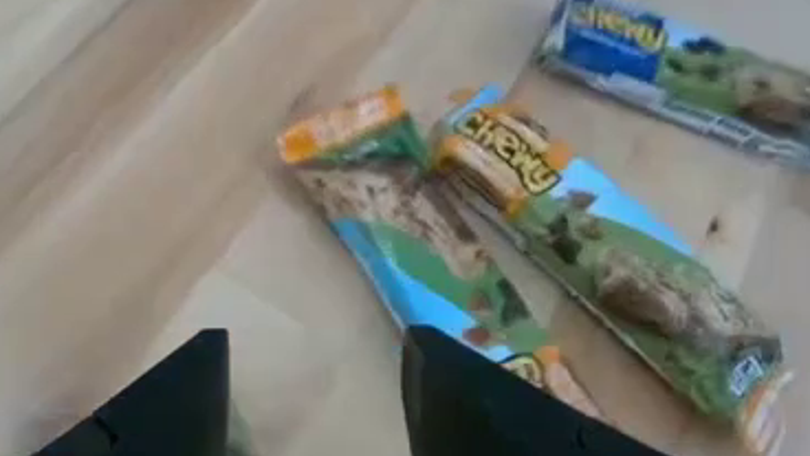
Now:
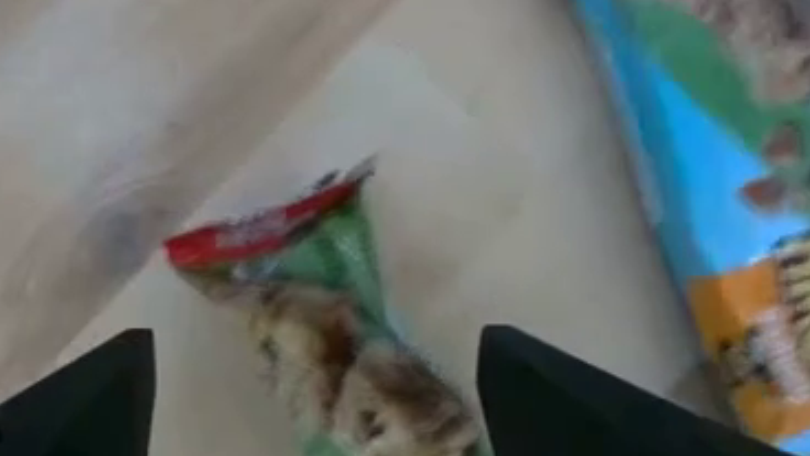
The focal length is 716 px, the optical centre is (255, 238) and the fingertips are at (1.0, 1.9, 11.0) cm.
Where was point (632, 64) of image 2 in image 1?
[380, 266]
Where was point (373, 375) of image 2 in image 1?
out of view
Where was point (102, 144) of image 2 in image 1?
[22, 375]
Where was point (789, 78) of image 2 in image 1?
[472, 263]
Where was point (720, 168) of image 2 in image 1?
[448, 323]
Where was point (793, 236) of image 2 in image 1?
[502, 360]
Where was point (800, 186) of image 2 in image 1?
[497, 328]
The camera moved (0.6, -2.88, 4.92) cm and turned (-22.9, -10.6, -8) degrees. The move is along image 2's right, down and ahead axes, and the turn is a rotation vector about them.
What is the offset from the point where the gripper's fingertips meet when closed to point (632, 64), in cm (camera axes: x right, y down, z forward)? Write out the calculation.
In image 1: (380, 266)
Lens distortion: small
Corrected for the turn = (380, 266) rotated by (22.9, 10.6, 8) degrees = (553, -8)
Parallax in x = 553 - 632 = -79 px
Pixels from centre = 553 - 255 = 298 px
Depth = (focal length × move right - pixels from centre × move ahead) / parallax = (716 × 0.6 - 298 × 4.92) / (-79) = (429.6 - 1466.16) / (-79) = -1036.56 / (-79) = 13.1 cm
Right of the camera = (x - centre x) × depth / focal length = (632 - 255) × 13.1 / 716 = 6.9 cm
Down from the camera = (y - centre y) × depth / focal length = (64 - 238) × 13.1 / 716 = -3.2 cm
Offset = (right, down, depth) - fingertips = (6.9, -3.2, 13.1) - (1.0, 1.9, 11.0) = (5.9, -5.1, 2.1) cm
Between the fingers? no
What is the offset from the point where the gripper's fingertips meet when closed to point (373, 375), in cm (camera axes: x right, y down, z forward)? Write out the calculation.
In image 1: out of view, so can't triangulate
Estimated depth ≈ 11.3 cm
Right of the camera = (x - centre x) × depth / focal length = (373 - 255) × 11.3 / 716 = 1.9 cm
Down from the camera = (y - centre y) × depth / focal length = (375 - 238) × 11.3 / 716 = 2.2 cm
Offset = (right, down, depth) - fingertips = (1.9, 2.2, 11.3) - (1.0, 1.9, 11.0) = (0.9, 0.3, 0.3) cm
Between the fingers? yes
